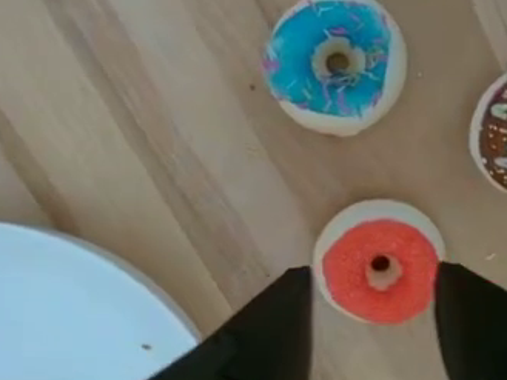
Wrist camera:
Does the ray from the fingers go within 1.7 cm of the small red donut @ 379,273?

nope

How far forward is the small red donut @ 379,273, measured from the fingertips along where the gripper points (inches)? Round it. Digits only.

3

